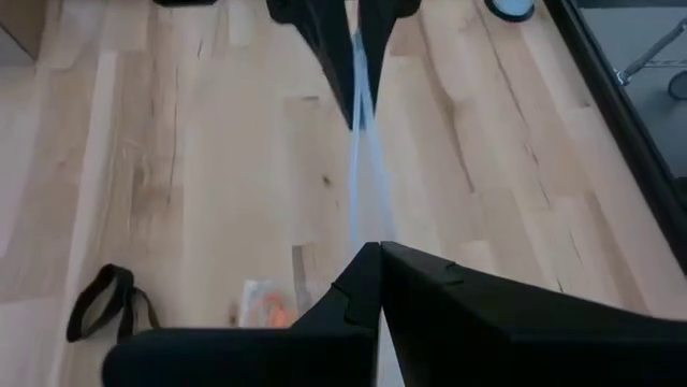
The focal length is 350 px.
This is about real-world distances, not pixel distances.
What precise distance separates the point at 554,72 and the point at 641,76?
1.479m

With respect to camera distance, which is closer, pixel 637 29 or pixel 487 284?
pixel 487 284

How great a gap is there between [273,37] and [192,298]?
0.932 ft

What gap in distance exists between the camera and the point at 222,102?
0.346 metres

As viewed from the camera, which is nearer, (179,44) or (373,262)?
(373,262)

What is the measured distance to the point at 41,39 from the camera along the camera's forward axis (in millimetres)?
354

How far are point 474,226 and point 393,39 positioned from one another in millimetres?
234

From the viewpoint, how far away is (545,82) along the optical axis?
1.315ft

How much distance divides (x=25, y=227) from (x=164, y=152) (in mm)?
122

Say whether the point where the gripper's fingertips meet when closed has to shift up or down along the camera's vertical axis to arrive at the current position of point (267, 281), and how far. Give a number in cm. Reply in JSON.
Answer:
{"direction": "down", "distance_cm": 5.2}

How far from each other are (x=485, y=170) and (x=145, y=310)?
325 mm

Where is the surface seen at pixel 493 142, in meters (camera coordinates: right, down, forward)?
(0.154, -0.055, 0.360)

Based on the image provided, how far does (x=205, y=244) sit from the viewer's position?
290mm

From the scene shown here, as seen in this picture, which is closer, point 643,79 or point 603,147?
point 603,147

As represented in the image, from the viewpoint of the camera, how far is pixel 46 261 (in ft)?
0.894

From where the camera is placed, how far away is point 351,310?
6.2 cm

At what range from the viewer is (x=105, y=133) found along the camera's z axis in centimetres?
32.1

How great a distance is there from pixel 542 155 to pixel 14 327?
1.579ft

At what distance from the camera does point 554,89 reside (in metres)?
0.397

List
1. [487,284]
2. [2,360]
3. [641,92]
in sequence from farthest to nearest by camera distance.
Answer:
[641,92]
[2,360]
[487,284]

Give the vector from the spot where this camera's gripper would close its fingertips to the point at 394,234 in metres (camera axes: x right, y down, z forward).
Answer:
(0.033, 0.017, 0.200)

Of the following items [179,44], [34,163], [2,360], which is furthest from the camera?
[179,44]

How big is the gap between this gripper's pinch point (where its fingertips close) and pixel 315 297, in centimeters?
18.8

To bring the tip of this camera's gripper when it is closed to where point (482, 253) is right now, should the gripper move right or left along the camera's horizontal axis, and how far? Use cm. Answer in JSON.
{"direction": "right", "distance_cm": 11.3}

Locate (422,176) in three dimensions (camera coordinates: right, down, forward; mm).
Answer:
(74, -18, 335)

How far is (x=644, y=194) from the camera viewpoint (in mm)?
352

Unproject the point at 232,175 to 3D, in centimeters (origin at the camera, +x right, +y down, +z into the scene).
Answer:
(-10.3, -1.8, 31.6)
